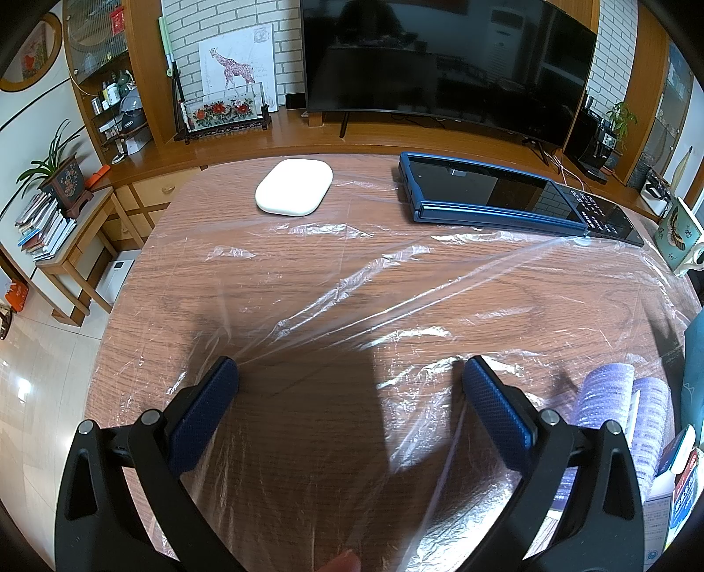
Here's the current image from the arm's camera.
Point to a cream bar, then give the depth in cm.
I can't see the cream bar here.
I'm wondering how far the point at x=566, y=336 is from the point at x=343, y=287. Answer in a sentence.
That's roughly 13.4 cm.
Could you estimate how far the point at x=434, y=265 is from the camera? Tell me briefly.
Estimated at 14.7 cm.
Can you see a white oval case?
Yes
